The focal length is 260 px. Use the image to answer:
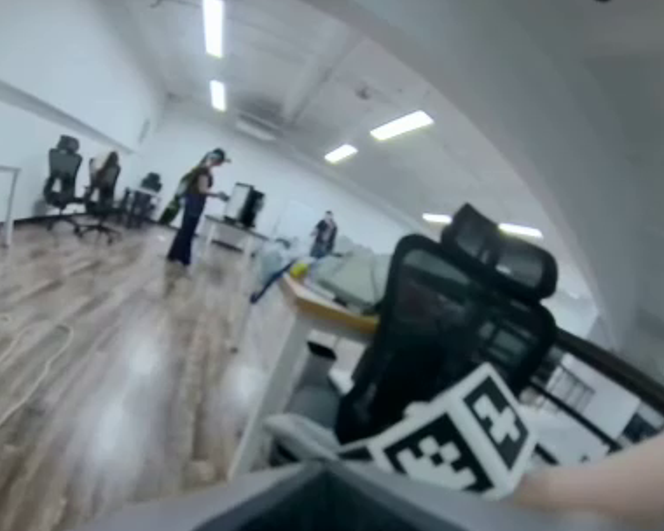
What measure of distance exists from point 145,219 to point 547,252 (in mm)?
5930

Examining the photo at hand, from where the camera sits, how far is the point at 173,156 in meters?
5.059

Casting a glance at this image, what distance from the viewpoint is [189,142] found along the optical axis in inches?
201.65

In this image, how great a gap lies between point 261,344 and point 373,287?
1408 millimetres

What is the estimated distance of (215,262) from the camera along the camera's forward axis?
413.3cm

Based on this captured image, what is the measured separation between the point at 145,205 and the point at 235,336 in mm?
4211

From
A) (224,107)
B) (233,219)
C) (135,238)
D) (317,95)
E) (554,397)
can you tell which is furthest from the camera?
(224,107)

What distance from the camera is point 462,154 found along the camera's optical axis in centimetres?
393.1

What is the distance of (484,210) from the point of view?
4.796 m

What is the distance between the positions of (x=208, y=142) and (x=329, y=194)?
2.756 metres

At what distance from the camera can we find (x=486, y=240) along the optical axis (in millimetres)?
677

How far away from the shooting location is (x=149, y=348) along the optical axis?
1.255 metres

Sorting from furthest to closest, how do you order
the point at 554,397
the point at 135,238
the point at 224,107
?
the point at 224,107 > the point at 135,238 > the point at 554,397

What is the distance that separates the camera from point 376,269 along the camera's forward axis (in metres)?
0.833

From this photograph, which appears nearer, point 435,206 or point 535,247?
point 535,247

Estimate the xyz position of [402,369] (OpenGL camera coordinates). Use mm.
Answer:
(176, -247, -591)

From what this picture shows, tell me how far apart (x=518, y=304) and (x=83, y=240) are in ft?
13.291

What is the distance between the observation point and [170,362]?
3.997 feet

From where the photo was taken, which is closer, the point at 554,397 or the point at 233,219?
the point at 554,397

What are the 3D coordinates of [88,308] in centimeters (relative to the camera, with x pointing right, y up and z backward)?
(-159.6, -18.6, -132.8)

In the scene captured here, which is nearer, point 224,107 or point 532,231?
point 532,231

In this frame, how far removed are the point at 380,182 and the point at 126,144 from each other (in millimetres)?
4907

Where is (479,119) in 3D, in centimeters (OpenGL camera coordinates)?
(98.2, 103.1, -164.6)
